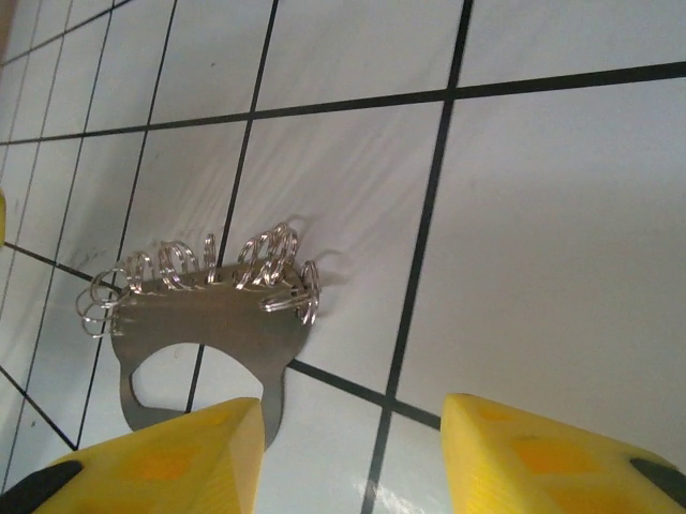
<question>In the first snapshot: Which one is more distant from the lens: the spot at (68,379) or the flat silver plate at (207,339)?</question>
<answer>The spot at (68,379).</answer>
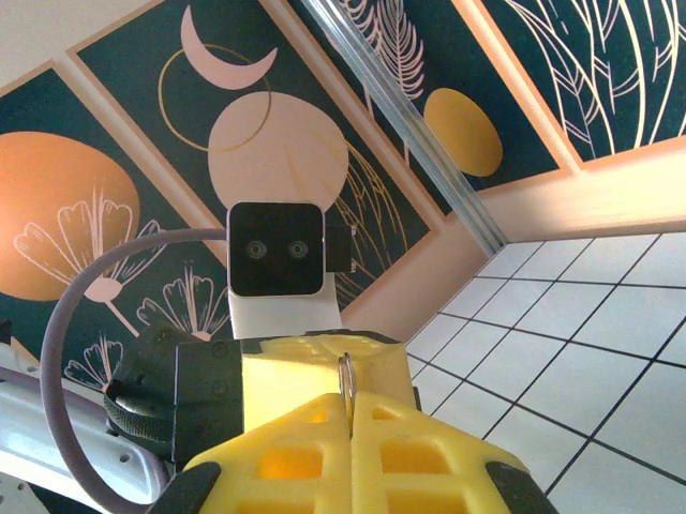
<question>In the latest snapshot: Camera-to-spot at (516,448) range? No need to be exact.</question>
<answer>About 0.42 metres.</answer>
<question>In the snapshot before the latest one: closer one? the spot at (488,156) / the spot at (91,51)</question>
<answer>The spot at (488,156).</answer>
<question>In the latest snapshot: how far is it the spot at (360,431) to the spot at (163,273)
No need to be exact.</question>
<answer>About 0.70 metres.</answer>
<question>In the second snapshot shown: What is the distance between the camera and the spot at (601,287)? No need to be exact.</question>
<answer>About 0.53 metres.</answer>
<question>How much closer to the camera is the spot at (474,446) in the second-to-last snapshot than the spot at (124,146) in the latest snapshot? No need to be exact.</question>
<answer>0.62 metres.</answer>
